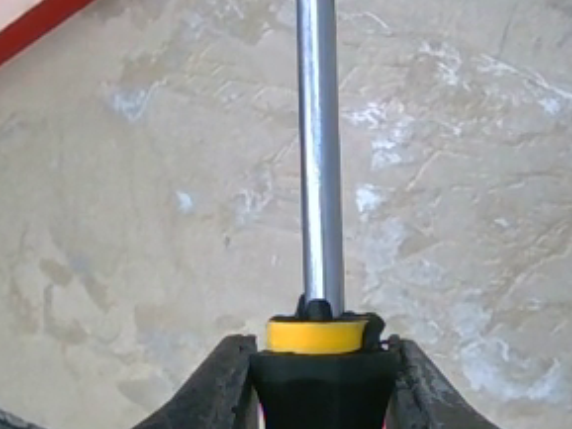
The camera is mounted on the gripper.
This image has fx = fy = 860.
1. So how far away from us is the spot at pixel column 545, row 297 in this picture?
Approx. 0.253 m.
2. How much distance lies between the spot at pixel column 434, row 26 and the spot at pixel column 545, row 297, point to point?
Approx. 0.092 m.
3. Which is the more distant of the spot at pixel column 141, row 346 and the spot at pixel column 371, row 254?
The spot at pixel column 141, row 346.
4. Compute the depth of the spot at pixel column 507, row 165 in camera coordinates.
Approx. 0.259 m.
